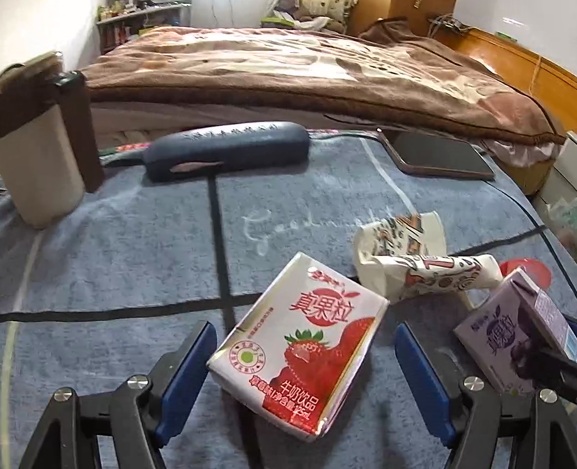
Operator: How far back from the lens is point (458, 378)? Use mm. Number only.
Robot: 69
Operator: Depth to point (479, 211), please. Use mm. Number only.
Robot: 232
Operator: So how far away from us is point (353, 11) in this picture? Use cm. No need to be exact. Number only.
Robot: 193
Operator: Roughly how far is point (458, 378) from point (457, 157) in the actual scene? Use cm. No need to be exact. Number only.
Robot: 31
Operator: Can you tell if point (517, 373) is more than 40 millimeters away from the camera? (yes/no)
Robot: Yes.
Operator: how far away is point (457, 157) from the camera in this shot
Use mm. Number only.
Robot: 298
